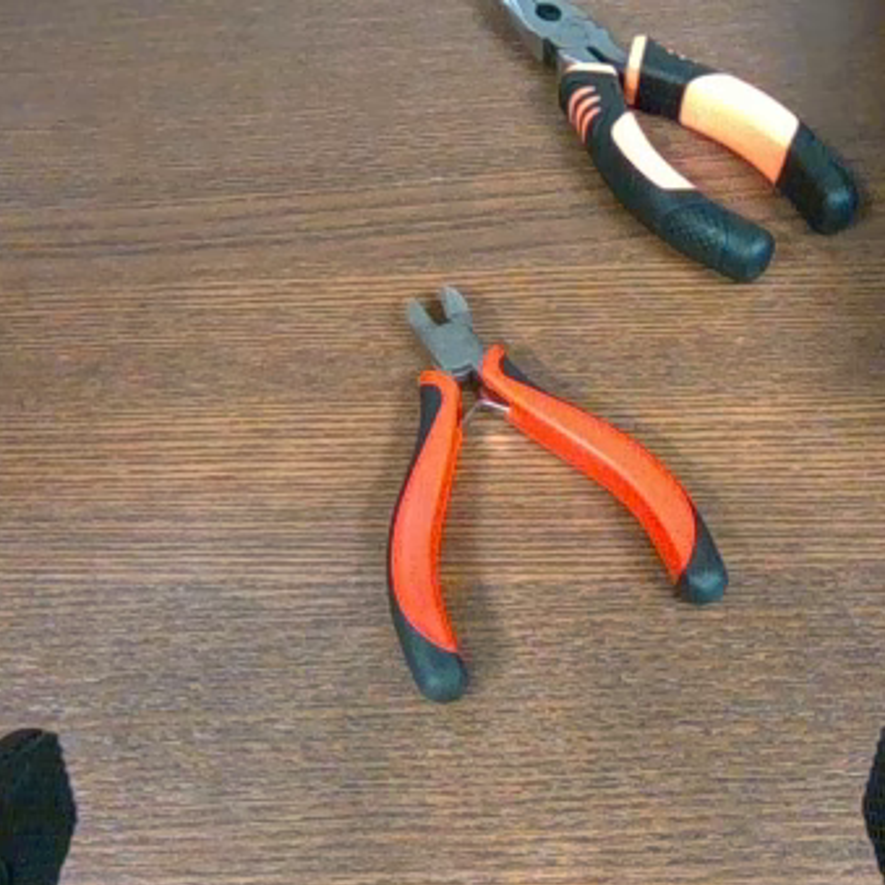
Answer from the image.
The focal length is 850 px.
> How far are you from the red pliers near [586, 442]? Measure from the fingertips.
11.7 centimeters
